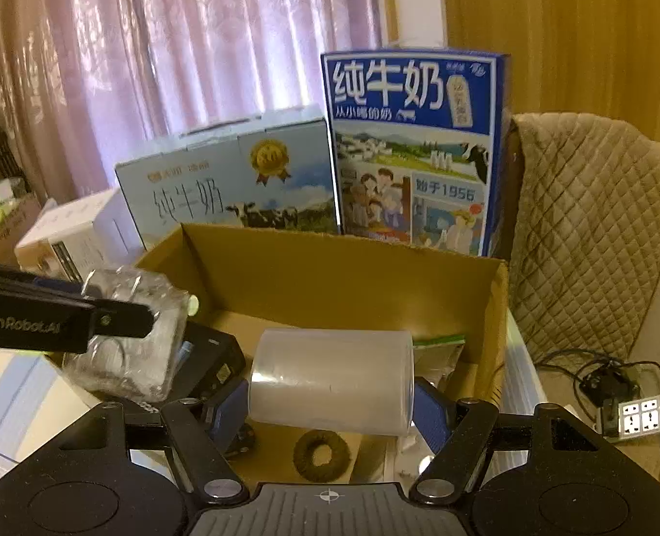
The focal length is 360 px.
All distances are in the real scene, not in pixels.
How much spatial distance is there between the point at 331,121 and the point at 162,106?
1.095 m

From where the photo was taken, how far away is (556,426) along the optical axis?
0.071 meters

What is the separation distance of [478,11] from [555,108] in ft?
0.632

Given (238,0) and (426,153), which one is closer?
(426,153)

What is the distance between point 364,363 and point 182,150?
0.372 metres

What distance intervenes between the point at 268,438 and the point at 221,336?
114 mm

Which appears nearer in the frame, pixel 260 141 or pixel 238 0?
pixel 260 141

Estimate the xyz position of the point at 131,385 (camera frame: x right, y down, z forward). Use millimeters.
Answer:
(-118, 68, 184)

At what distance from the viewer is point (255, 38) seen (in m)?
1.123

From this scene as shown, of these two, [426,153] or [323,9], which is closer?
[426,153]

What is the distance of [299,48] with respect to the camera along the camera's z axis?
113.5cm

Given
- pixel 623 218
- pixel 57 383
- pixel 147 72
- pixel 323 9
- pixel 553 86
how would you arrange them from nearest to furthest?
pixel 57 383 → pixel 553 86 → pixel 623 218 → pixel 323 9 → pixel 147 72

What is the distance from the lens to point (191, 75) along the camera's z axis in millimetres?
1182

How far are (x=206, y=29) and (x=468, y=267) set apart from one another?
4.334 feet

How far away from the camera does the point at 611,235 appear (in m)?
0.508

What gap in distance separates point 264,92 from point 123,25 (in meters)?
0.662

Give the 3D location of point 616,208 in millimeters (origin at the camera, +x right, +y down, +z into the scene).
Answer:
(500, -116, 485)

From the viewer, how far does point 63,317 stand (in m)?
0.108

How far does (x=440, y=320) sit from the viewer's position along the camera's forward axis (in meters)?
0.324

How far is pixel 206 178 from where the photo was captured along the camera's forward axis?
42.4cm

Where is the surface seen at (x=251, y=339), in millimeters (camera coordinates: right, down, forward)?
(-91, 82, 407)

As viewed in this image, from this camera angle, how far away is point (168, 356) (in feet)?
0.641

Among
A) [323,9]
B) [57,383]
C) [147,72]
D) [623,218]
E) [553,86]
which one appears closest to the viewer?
[57,383]
